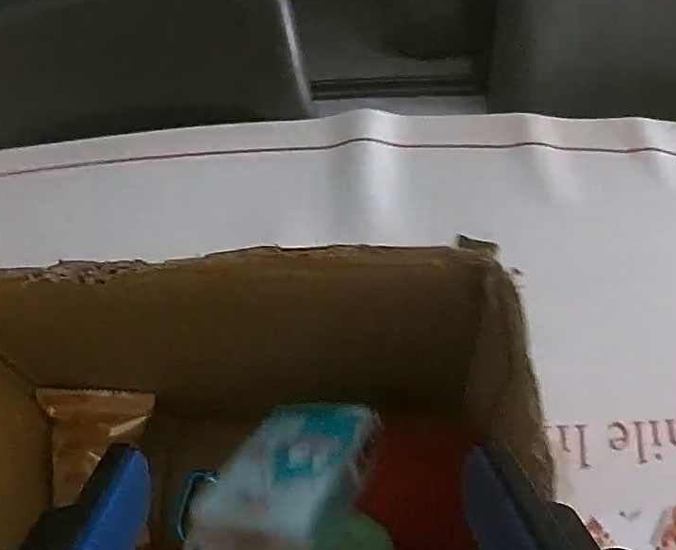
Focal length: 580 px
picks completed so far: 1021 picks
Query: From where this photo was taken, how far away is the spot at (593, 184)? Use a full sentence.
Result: The spot at (593, 184) lies at roughly 38.9 cm from the camera.
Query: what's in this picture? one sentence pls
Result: A wrist-camera view into an open cardboard box on a white printed cover, with a blurry teal and white pack, a brown packet and something red inside, and gripper fingers at the bottom edge.
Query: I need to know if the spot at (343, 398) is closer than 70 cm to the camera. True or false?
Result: True
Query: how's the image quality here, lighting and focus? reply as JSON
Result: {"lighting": "dim inside the box, brighter on the white surface", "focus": "soft overall, with blur on the teal and white pack"}
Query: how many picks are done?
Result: 1021 picks
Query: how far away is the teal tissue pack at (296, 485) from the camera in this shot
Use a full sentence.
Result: Seen from the camera, the teal tissue pack at (296, 485) lies at a depth of 21.4 cm.
